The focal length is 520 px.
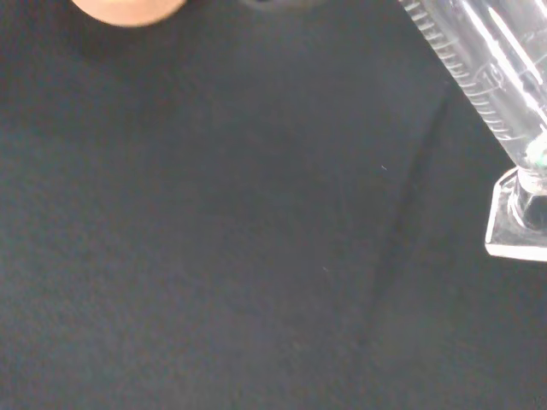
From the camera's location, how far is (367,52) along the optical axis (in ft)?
0.98

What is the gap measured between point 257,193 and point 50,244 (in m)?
0.11

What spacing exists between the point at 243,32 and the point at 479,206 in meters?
0.17

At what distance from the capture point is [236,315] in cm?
28.0

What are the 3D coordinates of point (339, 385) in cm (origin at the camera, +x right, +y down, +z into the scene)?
(3.4, 9.6, 28.1)

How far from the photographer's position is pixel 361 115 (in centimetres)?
29.5

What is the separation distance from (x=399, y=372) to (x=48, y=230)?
0.660 feet

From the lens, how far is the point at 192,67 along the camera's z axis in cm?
29.0

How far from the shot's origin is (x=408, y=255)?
29.0cm

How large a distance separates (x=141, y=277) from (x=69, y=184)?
2.46 inches

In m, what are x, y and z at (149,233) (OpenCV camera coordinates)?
(-0.068, 0.015, 0.280)

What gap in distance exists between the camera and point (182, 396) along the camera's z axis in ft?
0.89

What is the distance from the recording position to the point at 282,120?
291 mm

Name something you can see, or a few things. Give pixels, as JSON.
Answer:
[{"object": "cylinder", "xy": [487, 77]}]

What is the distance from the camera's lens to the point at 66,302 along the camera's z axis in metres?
0.27
